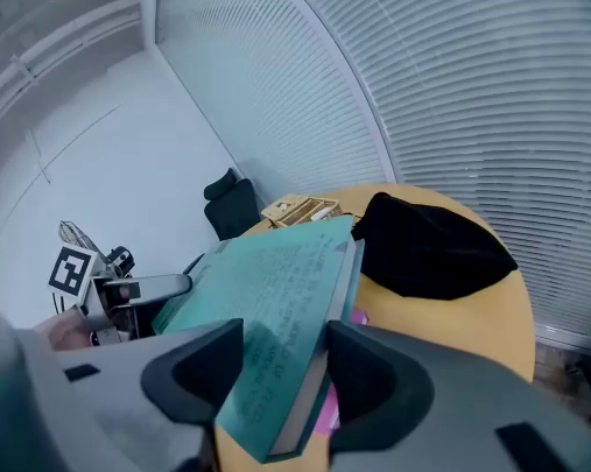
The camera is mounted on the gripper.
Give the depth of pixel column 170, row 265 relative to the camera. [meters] 1.27
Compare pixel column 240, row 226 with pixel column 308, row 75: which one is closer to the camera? pixel column 308, row 75
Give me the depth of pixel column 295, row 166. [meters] 0.82
